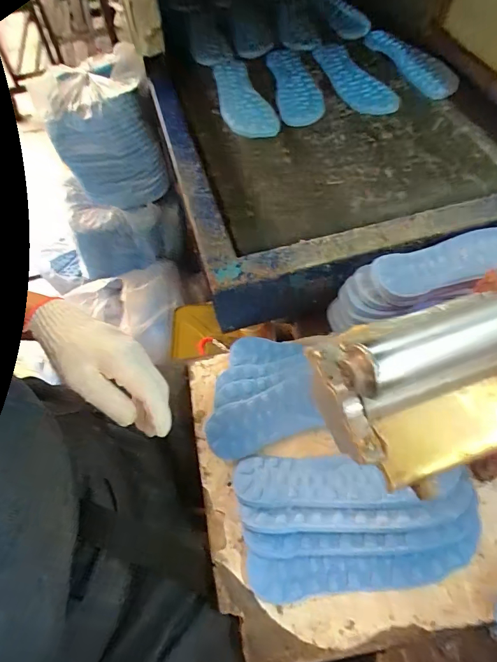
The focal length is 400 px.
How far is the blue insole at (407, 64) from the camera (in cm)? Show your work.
Endpoints: (373, 30), (452, 95)
Physical size: about 19.8 cm
Size in the image = sqrt((452 - 373)^2 + (95 - 30)^2) = 102 px
Distance = focal length * physical size / size in the image = 400 * 19.8 / 102 = 77.6 cm
